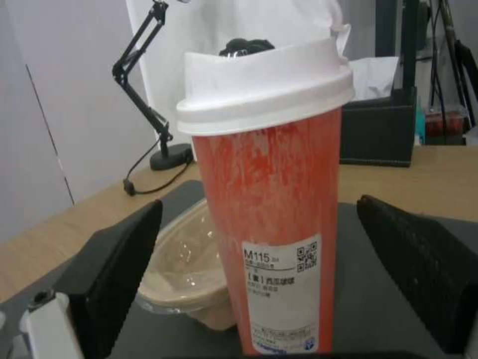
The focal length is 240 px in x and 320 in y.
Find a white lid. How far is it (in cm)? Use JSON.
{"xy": [286, 85], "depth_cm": 8.4}
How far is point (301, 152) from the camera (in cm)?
9.2
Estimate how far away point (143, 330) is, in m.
0.267
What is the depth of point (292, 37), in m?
0.643
